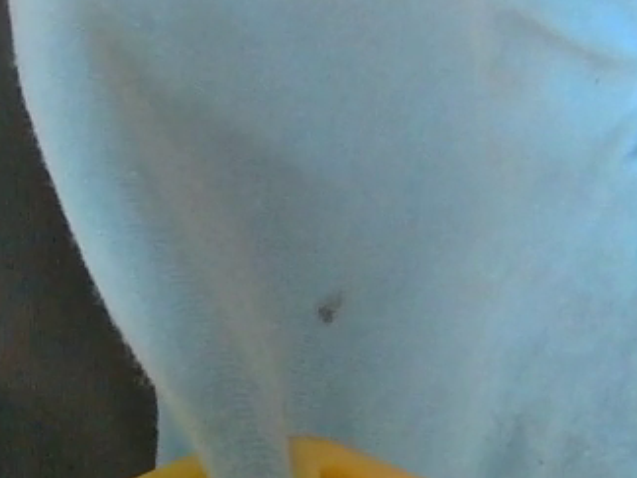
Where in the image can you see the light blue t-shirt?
(407,111)

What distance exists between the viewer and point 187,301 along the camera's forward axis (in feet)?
0.256

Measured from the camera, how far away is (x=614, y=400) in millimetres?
199

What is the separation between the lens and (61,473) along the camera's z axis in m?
0.128

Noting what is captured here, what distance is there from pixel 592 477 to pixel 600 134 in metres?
0.084

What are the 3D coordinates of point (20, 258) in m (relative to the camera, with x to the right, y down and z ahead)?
(-0.051, 0.003, 0.128)

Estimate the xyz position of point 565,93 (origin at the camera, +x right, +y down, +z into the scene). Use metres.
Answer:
(0.061, -0.037, 0.198)

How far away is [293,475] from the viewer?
0.080m

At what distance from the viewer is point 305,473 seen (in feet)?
0.267

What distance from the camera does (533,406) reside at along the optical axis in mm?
188

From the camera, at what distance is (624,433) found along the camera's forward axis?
0.198m

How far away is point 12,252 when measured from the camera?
0.419 feet
